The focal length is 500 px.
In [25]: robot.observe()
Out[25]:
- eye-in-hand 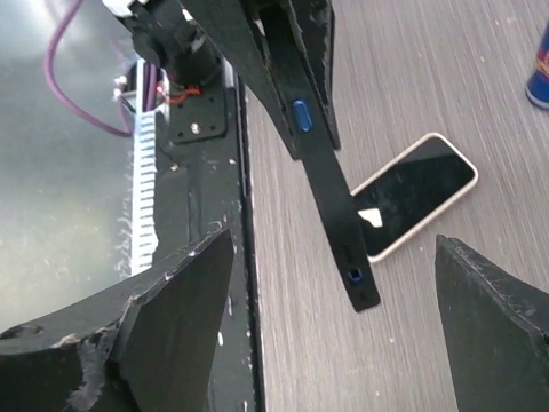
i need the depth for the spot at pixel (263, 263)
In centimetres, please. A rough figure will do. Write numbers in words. Fifty-three centimetres.
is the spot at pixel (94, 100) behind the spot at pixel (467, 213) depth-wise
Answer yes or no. Yes.
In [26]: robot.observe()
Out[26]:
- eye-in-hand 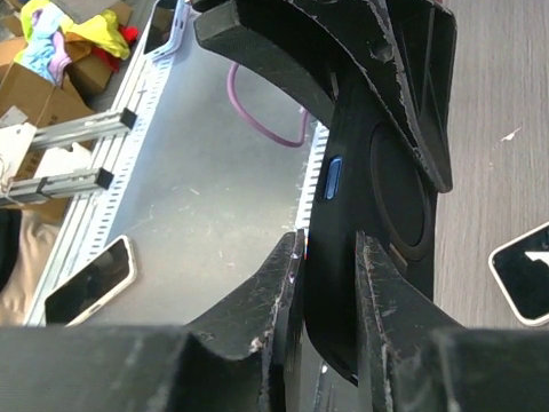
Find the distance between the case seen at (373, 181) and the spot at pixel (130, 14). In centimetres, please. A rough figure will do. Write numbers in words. Two hundred ninety-four centimetres.
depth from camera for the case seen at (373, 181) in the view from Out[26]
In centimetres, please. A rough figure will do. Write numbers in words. Seventeen centimetres.
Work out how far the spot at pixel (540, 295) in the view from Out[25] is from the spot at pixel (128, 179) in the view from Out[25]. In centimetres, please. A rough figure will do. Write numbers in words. Fifty-seven centimetres.
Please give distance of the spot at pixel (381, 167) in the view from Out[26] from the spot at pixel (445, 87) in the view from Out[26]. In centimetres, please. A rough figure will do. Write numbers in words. Seven centimetres.
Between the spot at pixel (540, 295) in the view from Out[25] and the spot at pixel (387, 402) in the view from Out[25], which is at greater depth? The spot at pixel (387, 402) in the view from Out[25].
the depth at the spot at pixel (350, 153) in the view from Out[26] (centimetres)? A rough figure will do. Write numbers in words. Seventeen centimetres.
